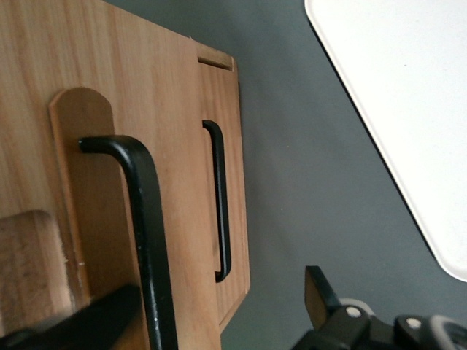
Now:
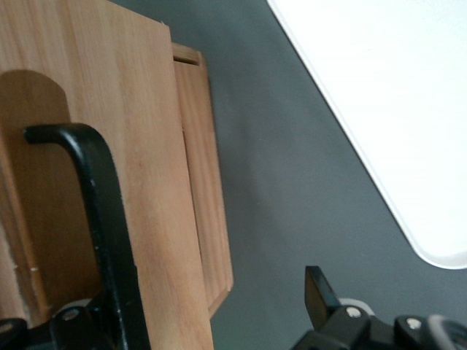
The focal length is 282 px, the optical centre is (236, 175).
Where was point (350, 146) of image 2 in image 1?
[378, 158]
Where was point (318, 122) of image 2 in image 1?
[348, 132]
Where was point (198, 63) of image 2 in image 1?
[231, 69]
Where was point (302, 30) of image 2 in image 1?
[338, 42]
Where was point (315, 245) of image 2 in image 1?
[336, 252]
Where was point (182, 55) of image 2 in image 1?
[218, 60]
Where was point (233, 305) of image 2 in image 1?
[249, 307]
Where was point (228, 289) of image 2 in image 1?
[246, 292]
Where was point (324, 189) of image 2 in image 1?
[349, 197]
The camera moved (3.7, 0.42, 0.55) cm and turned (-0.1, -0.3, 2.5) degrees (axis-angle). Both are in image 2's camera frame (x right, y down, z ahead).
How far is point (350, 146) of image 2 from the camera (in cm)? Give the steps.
Same point in image 1: (378, 158)
Lens distortion: small
With the camera's turn undone = (378, 158) rotated by (0.1, 0.3, -2.5) degrees = (379, 151)
Shift in x = 379 − 350 = 29 px
Pixels from centre = 379 − 236 = 143 px
Depth = (focal length × move right − pixels from centre × move ahead) / shift = (282 × 3.7 − 143 × 0.55) / 29 = (1043.4 − 78.65) / 29 = 964.75 / 29 = 33.3 cm
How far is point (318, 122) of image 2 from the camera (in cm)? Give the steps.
Same point in image 1: (348, 132)
Lens distortion: small
With the camera's turn undone = (348, 132) rotated by (0.1, 0.3, -2.5) degrees = (348, 127)
Shift in x = 348 − 318 = 30 px
Pixels from centre = 348 − 236 = 112 px
Depth = (focal length × move right − pixels from centre × move ahead) / shift = (282 × 3.7 − 112 × 0.55) / 30 = (1043.4 − 61.6) / 30 = 981.8 / 30 = 32.7 cm
